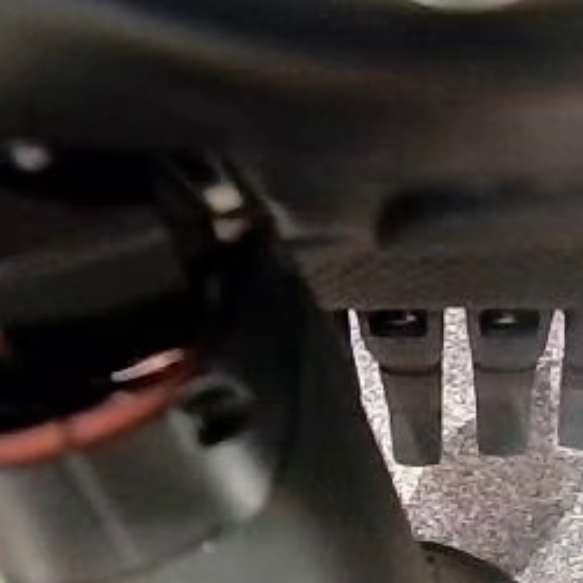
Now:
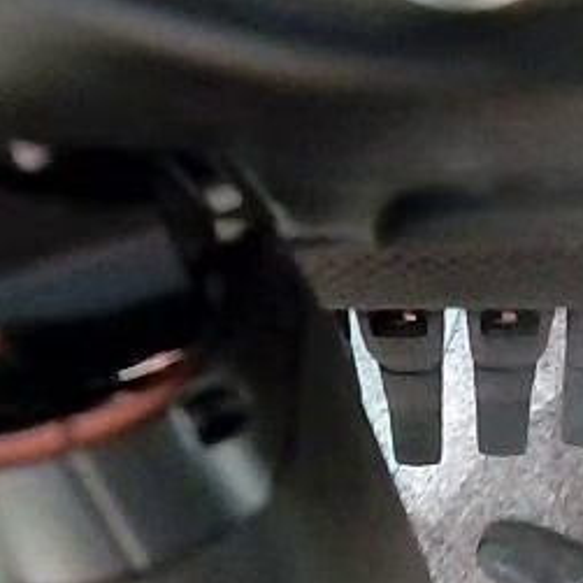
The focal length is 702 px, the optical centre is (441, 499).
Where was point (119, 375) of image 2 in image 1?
on the gripper
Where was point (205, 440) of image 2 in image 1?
on the gripper
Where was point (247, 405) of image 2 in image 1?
on the gripper
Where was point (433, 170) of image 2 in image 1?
on the gripper
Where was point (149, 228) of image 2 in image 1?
on the gripper
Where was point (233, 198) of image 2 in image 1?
on the gripper
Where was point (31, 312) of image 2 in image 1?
on the gripper
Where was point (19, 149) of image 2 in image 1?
on the gripper
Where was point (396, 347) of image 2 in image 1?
on the gripper
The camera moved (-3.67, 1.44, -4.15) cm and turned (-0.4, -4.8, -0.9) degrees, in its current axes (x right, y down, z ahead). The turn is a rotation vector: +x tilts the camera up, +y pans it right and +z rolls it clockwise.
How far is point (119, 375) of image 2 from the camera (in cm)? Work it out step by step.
In image 1: it moves with the camera, so can't triangulate
Estimated depth ≈ 6.6 cm
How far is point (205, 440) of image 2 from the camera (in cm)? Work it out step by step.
In image 1: it moves with the camera, so can't triangulate
Estimated depth ≈ 6.6 cm
